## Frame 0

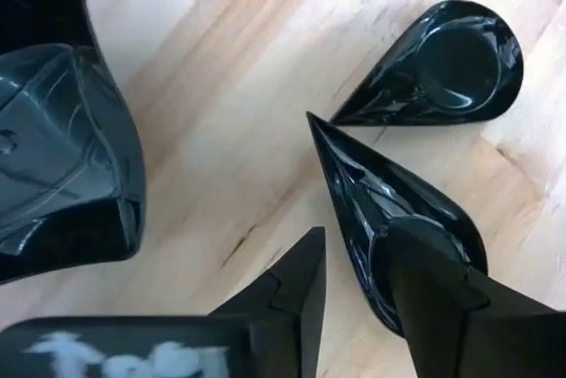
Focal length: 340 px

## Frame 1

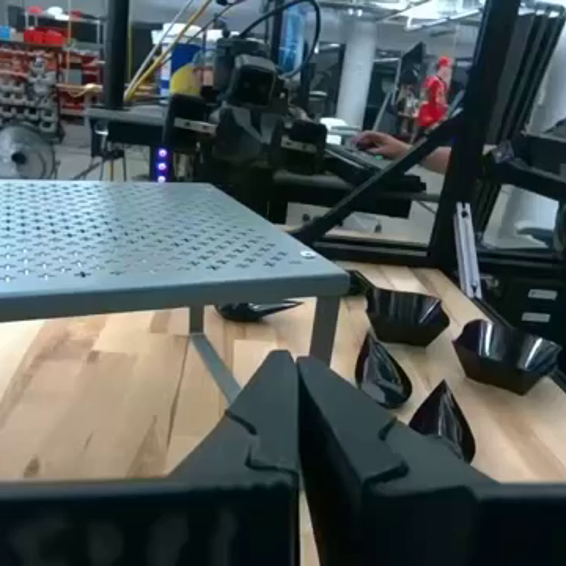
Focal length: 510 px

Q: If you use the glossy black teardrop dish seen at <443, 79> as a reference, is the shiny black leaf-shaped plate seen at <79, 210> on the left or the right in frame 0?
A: Left
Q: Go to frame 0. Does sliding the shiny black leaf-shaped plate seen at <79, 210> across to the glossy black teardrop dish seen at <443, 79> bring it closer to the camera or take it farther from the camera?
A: Farther
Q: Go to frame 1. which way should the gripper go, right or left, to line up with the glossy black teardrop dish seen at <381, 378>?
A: Right
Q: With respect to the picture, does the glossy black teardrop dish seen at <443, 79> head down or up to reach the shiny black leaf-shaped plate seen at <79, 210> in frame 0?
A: Down
